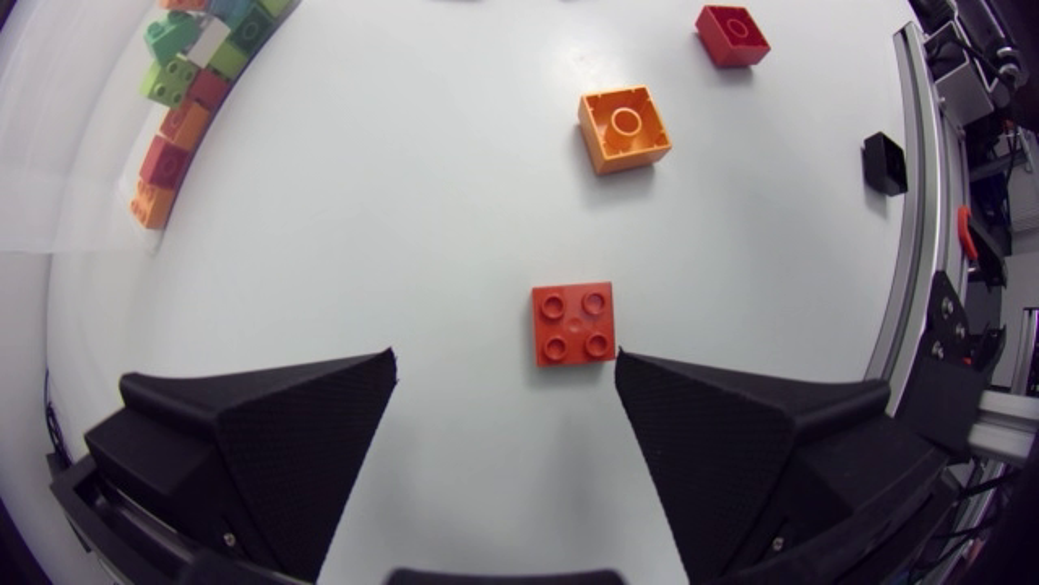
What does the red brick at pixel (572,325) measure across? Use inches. approximately 1.3 inches
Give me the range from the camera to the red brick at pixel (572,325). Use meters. approximately 0.142 meters
